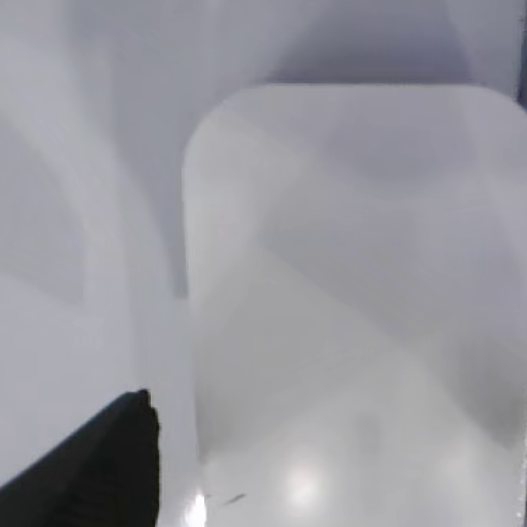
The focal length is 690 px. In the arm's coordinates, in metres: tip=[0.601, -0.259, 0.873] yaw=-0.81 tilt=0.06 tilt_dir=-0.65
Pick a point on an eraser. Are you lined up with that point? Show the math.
Eraser: pixel (368, 230)
Spot straight below the gripper: (348, 421)
Error right in the image ≈ 0.004 m
Error up in the image ≈ 0.035 m
Image right, in the arm's axes = (cos(yaw), sin(yaw)) = (cos(-0.81), sin(-0.81)) = (0.689, -0.724)
Image up, in the arm's axes = (-sin(yaw), cos(yaw)) = (0.724, 0.689)
Move = error right × image right + error up × image up = 0.004 × (0.689, -0.724) + 0.035 × (0.724, 0.689) = (0.028, 0.021) m
Target = tip + move = (0.601, -0.259) + (0.028, 0.021) = (0.629, -0.238) m
Distance to move = √(0.028² + 0.021²) = 0.035 m
Lined up (within 0.02 m)? 0.035 ≥ 0.02, so no
